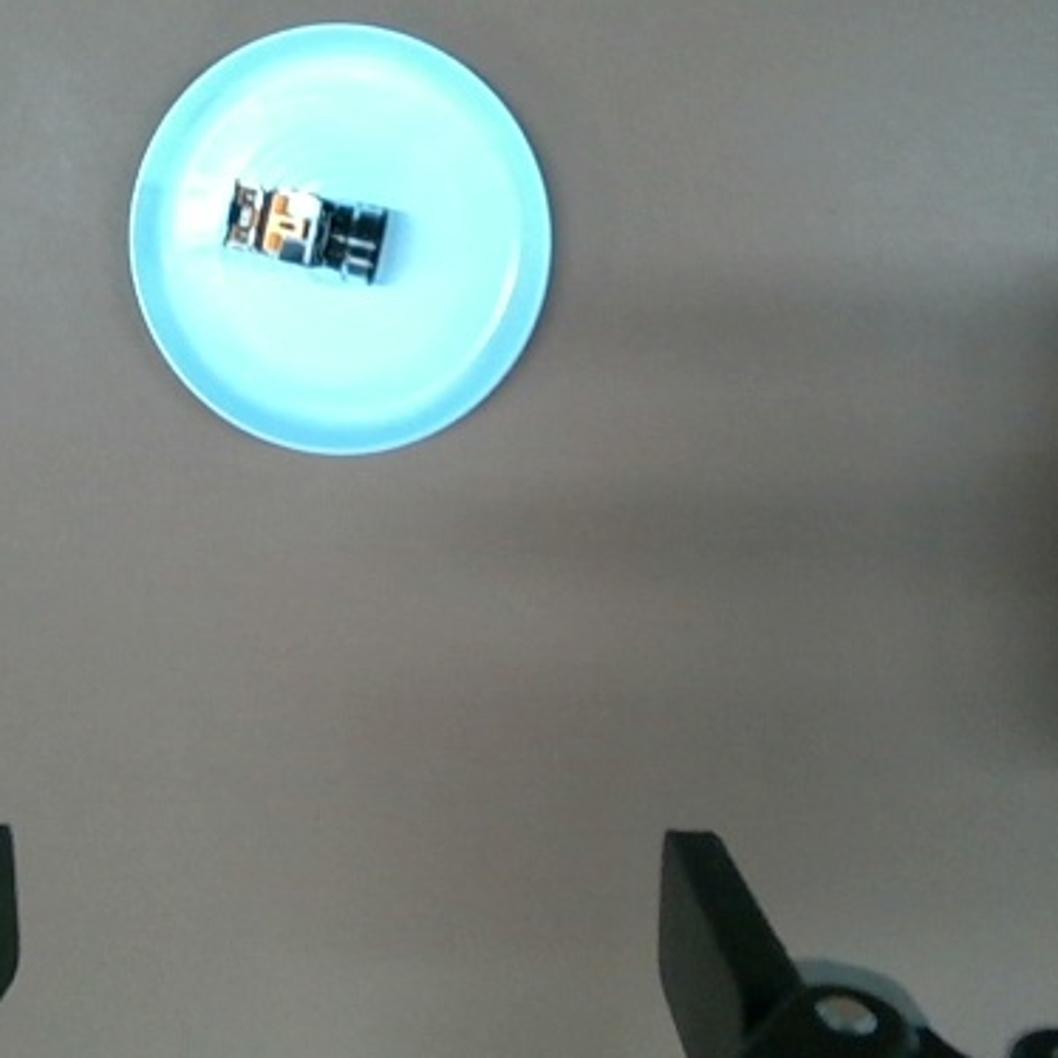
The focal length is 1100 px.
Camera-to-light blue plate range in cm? roughly 50.3 cm
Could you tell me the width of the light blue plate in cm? roughly 18.5 cm
